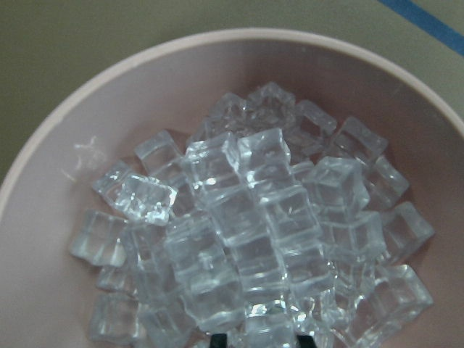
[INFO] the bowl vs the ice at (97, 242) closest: bowl
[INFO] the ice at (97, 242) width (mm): 22
